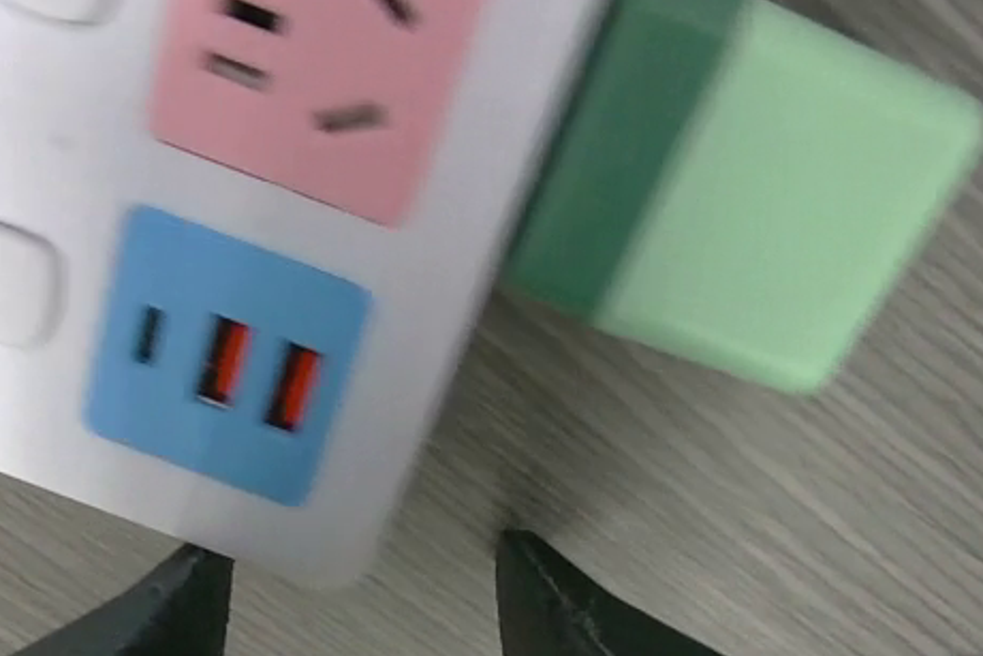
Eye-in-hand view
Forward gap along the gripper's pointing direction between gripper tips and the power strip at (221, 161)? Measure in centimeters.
Approx. 1.0 cm.
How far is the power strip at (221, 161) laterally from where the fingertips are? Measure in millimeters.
Around 17 mm to the left.
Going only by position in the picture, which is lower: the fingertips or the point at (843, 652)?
In the picture, the point at (843, 652) appears lower than the fingertips.
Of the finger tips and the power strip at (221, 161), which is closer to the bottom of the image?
The finger tips are closer to the bottom edge than the power strip at (221, 161).
